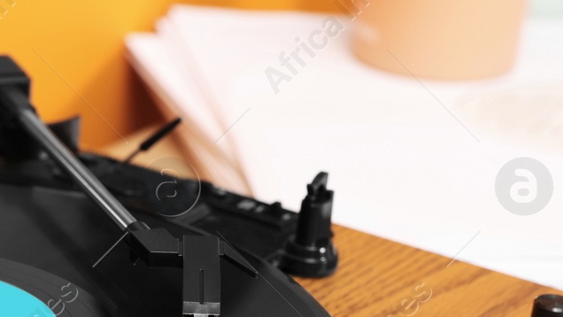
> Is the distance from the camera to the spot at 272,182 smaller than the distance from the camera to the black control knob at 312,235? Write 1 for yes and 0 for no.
0
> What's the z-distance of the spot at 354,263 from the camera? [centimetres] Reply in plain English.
From the lens, the spot at 354,263 is about 87.4 centimetres away.
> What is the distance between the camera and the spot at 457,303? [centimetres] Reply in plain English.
Relative to the camera, the spot at 457,303 sits at a depth of 83.2 centimetres.
